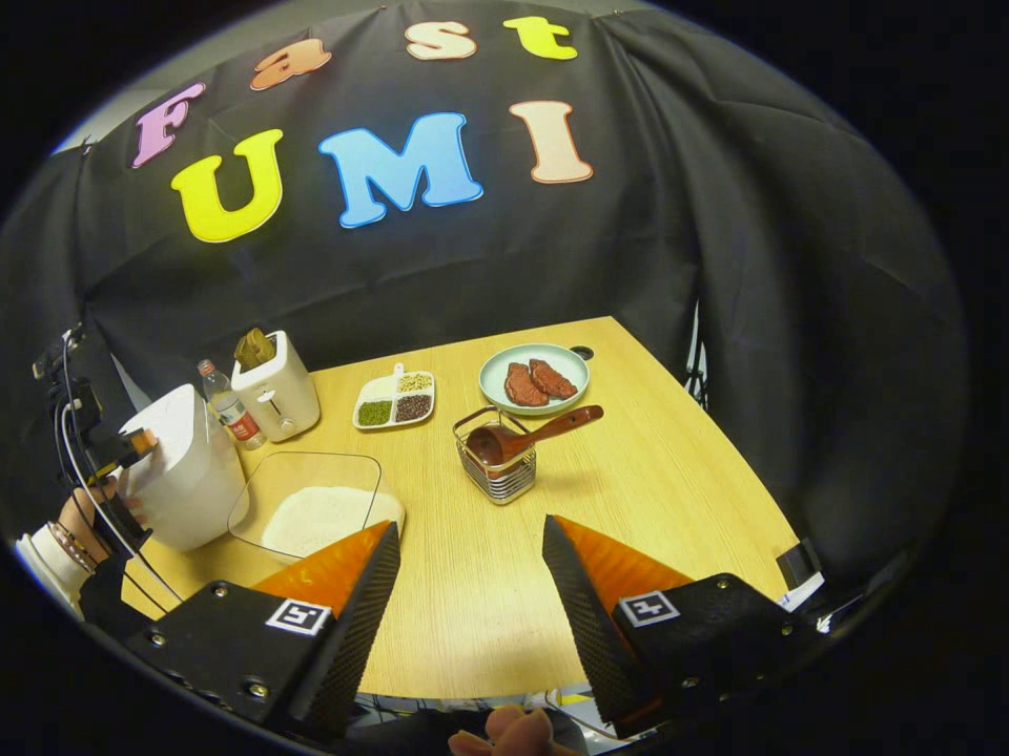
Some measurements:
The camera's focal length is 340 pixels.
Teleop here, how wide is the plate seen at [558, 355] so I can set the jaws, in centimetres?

around 20.4 centimetres

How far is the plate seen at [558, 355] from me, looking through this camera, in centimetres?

around 64.3 centimetres

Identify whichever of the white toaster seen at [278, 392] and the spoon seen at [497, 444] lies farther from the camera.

the white toaster

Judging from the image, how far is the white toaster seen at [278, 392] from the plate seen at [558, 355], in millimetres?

around 537 millimetres

